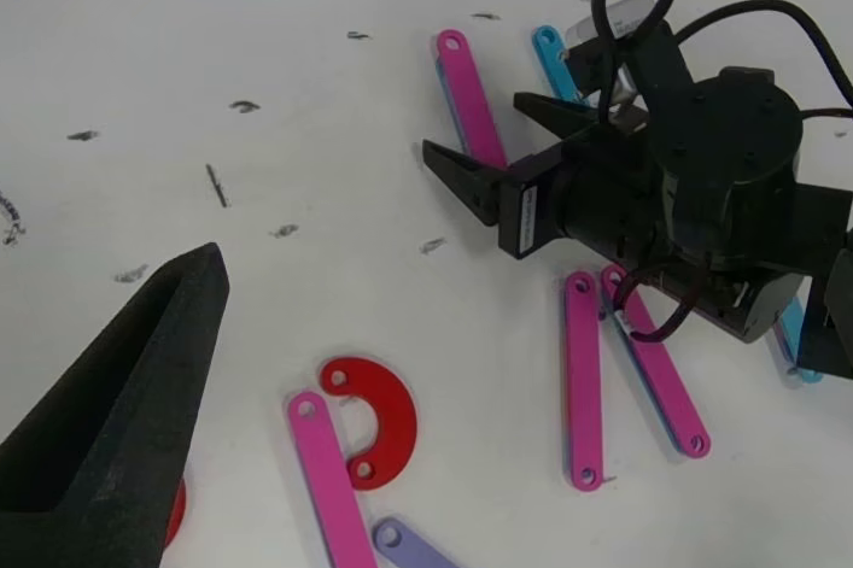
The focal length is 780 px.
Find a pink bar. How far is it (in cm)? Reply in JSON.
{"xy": [584, 374], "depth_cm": 45.9}
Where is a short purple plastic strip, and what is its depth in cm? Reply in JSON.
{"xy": [412, 555], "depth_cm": 40.4}
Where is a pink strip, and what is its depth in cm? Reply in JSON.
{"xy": [315, 440], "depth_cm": 39.6}
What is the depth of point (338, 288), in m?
0.432
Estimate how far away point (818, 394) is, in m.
0.532
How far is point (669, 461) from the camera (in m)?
0.479
